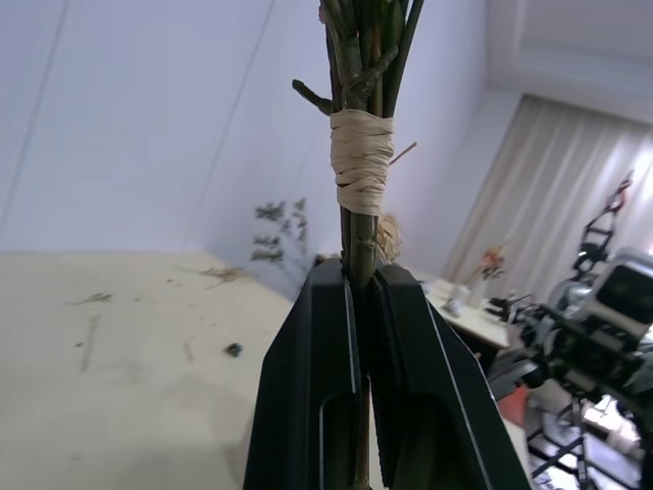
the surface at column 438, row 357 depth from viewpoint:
63 mm.
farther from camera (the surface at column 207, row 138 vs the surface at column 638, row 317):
The surface at column 207, row 138.
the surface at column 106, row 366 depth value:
439 mm.
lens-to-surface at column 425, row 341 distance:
66 mm.
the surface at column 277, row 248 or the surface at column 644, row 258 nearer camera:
The surface at column 644, row 258.
